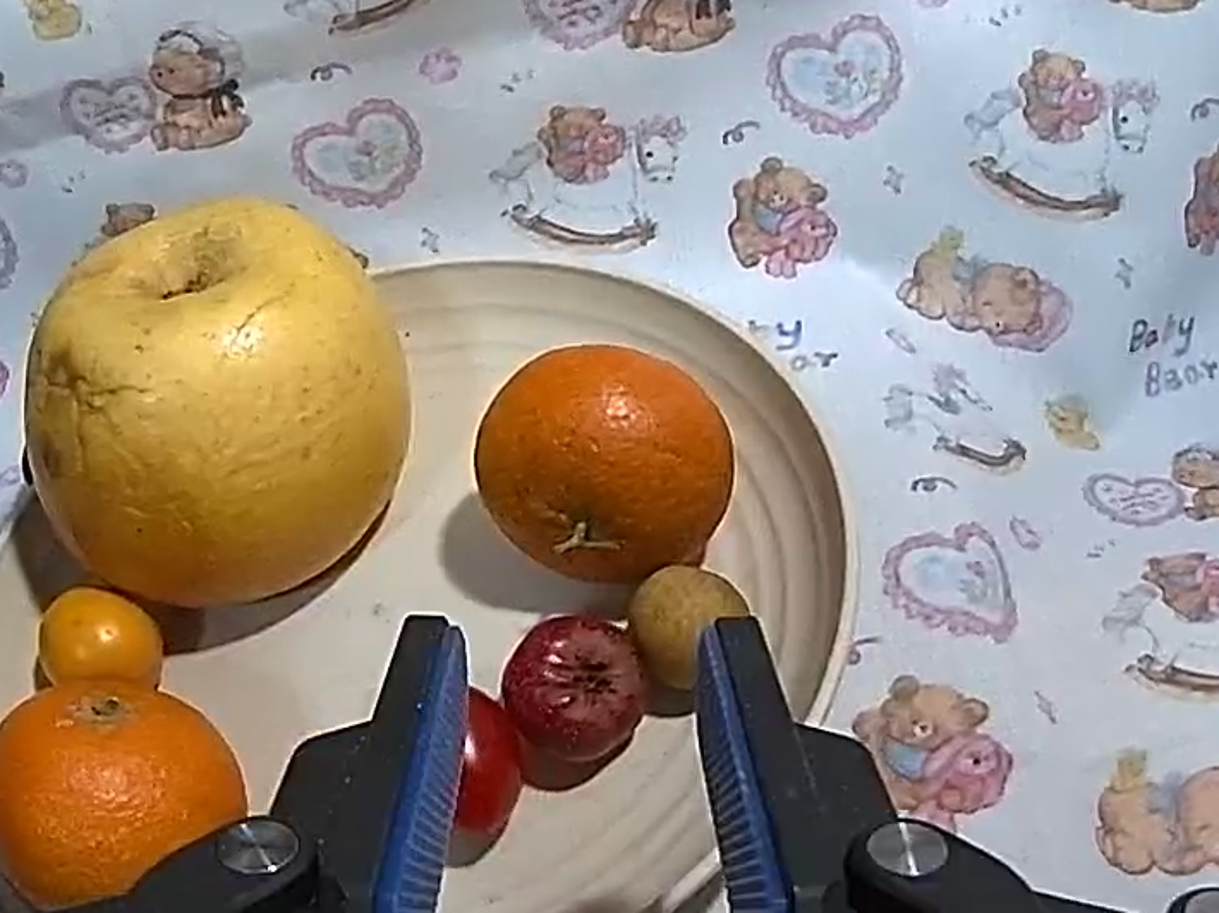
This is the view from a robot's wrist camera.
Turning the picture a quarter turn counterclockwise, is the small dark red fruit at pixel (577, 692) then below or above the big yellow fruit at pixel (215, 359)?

above

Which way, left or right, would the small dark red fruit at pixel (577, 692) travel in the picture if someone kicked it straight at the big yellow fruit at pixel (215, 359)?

left

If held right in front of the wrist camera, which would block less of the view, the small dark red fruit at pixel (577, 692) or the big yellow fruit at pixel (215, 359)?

the small dark red fruit

